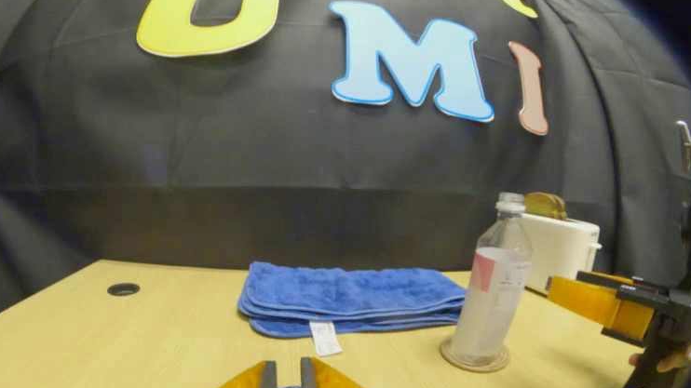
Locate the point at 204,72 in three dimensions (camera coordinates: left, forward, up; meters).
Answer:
(0.262, 0.505, 0.289)

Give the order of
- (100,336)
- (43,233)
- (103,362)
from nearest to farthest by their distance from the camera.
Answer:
1. (103,362)
2. (100,336)
3. (43,233)

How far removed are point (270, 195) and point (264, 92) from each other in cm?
23.4

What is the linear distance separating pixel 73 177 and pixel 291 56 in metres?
0.540

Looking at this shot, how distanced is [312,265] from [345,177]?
21.6 cm

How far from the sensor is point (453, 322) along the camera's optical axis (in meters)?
0.380

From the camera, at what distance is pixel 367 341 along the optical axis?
33.0 centimetres

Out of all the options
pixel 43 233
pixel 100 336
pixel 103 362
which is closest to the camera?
pixel 103 362

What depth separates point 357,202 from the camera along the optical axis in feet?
1.974

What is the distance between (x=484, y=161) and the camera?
0.663m

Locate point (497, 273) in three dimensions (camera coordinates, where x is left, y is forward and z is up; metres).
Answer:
(-0.155, 0.260, -0.081)

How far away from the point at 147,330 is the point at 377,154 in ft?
1.752

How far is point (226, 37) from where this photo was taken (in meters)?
0.505

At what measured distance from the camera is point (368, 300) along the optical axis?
1.319ft

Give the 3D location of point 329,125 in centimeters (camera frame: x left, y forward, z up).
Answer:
(2.8, 57.8, 15.6)

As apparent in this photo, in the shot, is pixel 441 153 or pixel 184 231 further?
pixel 441 153

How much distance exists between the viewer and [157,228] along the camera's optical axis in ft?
1.666

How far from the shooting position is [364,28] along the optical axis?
1.938ft

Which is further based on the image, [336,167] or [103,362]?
[336,167]

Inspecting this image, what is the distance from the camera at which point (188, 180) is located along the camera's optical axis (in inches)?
20.09

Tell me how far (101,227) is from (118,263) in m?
0.102

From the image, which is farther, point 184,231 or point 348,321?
point 184,231

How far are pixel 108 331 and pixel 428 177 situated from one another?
0.654 metres
